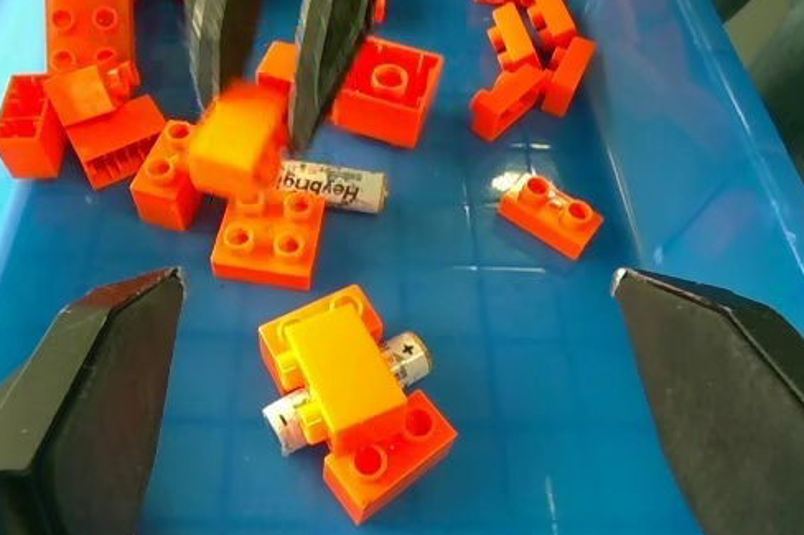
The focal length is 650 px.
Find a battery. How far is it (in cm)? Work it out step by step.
Location: (335, 188)
Opposite edges: (329, 206), (335, 167)
Size in the image = √((335 - 329)² + (206 - 167)²) = 39 px
Physical size ≈ 1.3 cm
Distance from the camera = focal length × physical size / size in the image = 650 × 1.3 / 39 = 21.7 cm
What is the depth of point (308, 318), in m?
0.161
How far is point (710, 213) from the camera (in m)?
0.182
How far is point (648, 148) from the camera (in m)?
0.215
